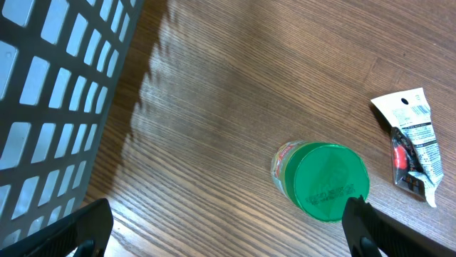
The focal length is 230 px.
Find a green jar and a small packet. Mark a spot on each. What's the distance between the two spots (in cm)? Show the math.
Green jar: pixel (318, 173), depth ~ 19.2 cm
Small packet: pixel (404, 107), depth ~ 26.6 cm
Offset across the image ~ 14.4 cm
Depth offset = 26.6 - 19.2 = 7.4 cm
Distance = sqrt(offset across the image**2 + depth offset**2) = sqrt(14.4**2 + 7.4**2) = 16.2 cm
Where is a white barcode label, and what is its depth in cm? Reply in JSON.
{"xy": [422, 110], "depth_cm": 26.9}
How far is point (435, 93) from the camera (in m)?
0.286
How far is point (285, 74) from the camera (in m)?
0.279
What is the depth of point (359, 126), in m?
0.281
